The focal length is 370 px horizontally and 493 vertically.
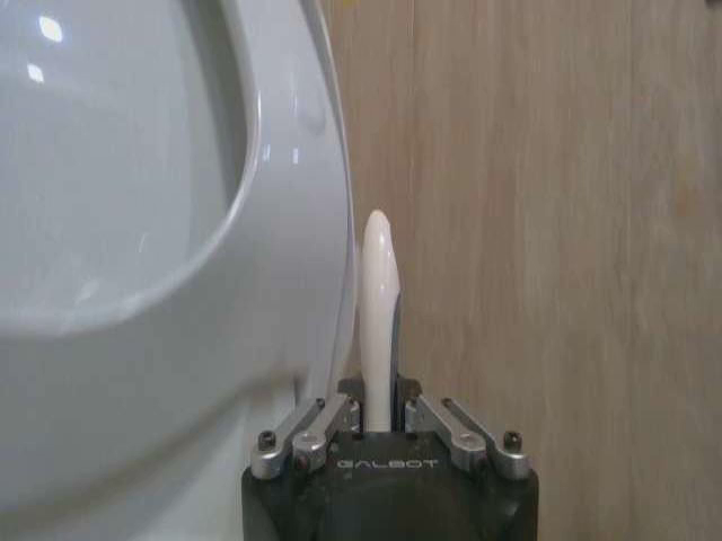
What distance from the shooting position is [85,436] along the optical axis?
182 millimetres

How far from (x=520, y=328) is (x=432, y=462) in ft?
1.411

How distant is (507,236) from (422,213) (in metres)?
0.143

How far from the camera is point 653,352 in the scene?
413mm

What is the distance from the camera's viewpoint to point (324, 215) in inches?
11.30

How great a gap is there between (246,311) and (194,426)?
6.2 cm

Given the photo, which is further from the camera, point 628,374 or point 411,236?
point 411,236

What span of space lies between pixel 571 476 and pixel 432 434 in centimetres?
42.4

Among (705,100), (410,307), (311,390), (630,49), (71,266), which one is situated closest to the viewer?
(71,266)

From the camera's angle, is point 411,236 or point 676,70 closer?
point 676,70

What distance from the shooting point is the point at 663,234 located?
413mm

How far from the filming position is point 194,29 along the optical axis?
10.95 inches

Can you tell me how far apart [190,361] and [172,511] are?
76mm

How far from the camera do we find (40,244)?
0.715ft

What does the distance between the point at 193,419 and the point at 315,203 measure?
0.140m

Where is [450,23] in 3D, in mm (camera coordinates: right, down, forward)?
(140, -306, 599)

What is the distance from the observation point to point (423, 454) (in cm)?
12.5

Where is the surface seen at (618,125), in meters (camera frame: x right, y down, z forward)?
(0.311, -0.135, 0.447)

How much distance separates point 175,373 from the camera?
213 millimetres

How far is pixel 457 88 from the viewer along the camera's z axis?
584mm

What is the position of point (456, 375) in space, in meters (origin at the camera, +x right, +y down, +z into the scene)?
(0.140, 0.119, 0.561)

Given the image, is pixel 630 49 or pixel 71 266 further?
pixel 630 49

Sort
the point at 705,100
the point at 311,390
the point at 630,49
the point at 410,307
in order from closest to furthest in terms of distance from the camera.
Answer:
the point at 311,390
the point at 705,100
the point at 630,49
the point at 410,307
